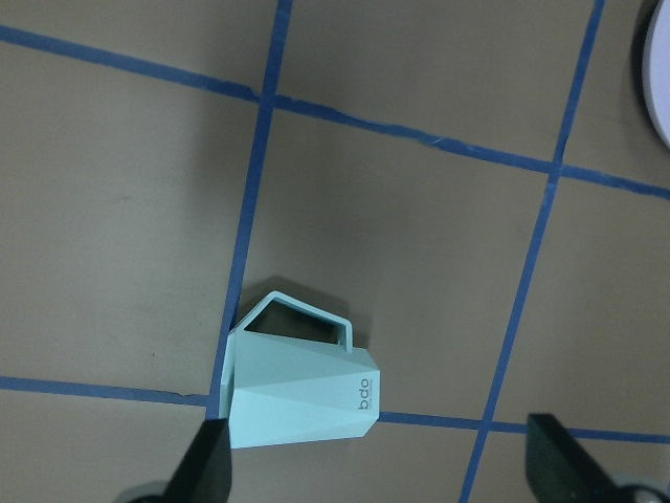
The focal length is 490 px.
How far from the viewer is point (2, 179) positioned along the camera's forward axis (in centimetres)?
32.1

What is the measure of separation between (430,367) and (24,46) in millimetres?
380

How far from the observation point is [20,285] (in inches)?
13.27

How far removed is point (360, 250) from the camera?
0.385m

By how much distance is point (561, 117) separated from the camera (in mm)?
396

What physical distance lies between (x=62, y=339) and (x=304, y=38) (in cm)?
27.6

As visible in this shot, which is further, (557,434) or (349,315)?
(349,315)

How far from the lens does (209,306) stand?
0.368 metres

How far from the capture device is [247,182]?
1.165 ft

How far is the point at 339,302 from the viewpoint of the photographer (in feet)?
1.280

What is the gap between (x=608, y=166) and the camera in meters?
0.414

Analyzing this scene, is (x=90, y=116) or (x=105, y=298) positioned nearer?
(x=90, y=116)

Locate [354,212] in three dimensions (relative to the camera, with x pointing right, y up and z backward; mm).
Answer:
(13, 32, -377)

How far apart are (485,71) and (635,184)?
175 mm

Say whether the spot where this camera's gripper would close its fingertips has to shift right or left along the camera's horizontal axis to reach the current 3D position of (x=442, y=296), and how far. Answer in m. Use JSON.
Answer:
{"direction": "right", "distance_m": 0.076}

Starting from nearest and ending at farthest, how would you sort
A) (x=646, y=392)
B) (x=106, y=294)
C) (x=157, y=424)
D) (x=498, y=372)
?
(x=106, y=294) < (x=157, y=424) < (x=498, y=372) < (x=646, y=392)

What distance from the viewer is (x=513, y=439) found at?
17.93 inches

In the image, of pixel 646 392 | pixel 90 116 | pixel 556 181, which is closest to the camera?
pixel 90 116

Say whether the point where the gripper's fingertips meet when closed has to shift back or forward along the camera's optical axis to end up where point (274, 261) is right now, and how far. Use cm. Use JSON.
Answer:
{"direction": "forward", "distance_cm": 21.1}

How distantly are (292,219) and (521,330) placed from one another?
0.751 feet

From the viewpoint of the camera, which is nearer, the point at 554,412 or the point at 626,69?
the point at 626,69

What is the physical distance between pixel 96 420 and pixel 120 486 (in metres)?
0.060

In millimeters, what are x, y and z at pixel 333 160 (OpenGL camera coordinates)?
(-3, 70, -365)

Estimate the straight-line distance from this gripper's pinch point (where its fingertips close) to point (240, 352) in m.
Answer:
0.180

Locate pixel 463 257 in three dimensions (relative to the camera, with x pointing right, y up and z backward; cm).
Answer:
(10.5, -0.3, -40.5)

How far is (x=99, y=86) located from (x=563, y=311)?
41.3cm

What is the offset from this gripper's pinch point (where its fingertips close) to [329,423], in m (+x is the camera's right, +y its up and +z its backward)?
(-0.018, -0.058, -0.170)
